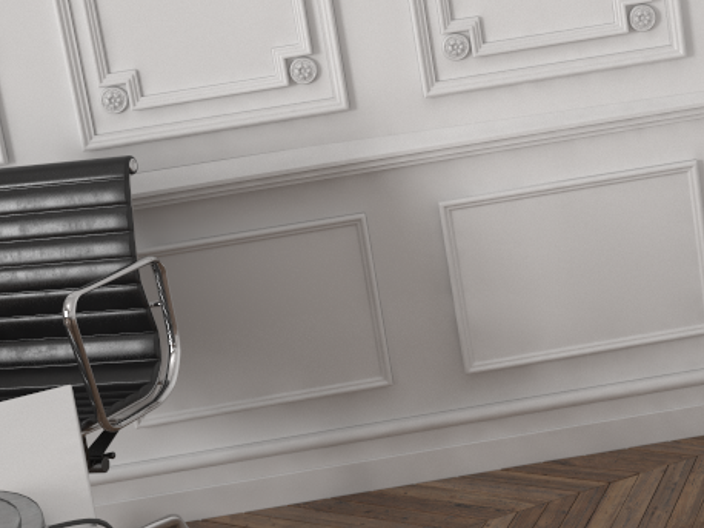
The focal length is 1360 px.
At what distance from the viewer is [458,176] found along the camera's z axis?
304cm

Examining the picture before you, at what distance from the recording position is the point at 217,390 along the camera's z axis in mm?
3180

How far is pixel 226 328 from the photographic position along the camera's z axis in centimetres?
314

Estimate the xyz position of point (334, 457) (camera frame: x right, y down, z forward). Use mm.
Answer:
(-37, 439, 3212)

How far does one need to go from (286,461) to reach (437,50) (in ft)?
3.30

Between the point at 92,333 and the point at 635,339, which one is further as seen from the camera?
the point at 635,339

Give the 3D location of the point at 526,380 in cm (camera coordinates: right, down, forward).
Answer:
(40, 27, 317)

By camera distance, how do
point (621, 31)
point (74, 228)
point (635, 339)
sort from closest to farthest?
1. point (74, 228)
2. point (621, 31)
3. point (635, 339)

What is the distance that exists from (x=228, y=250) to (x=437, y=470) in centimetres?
70

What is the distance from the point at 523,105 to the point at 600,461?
2.74 feet

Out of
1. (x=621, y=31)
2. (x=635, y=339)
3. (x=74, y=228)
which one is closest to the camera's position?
(x=74, y=228)

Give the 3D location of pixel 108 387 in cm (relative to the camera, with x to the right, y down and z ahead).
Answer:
(-46, 23, 267)

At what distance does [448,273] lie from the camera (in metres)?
3.10

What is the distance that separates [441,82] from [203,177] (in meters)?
0.56

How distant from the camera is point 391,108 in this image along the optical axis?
9.84 ft

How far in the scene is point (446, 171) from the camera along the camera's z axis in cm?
304

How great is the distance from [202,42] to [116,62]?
0.19 meters

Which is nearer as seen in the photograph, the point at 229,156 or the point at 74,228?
the point at 74,228

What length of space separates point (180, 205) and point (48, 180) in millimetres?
413

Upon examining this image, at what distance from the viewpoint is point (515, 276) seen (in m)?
3.09

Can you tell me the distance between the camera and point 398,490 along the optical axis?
10.5 ft

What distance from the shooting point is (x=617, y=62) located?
9.67ft
